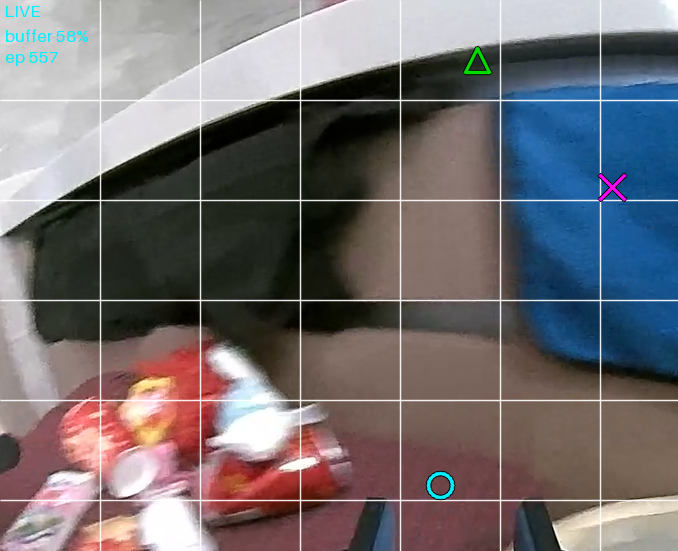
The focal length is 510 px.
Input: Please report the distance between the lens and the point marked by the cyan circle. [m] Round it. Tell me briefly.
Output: About 0.33m.
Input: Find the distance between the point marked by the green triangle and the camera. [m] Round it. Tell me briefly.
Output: Somewhere near 0.28m.
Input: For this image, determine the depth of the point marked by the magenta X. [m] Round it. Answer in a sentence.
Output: It's about 0.25m away.
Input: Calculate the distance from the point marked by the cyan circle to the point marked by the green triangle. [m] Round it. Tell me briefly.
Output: Best guess: 0.29m.
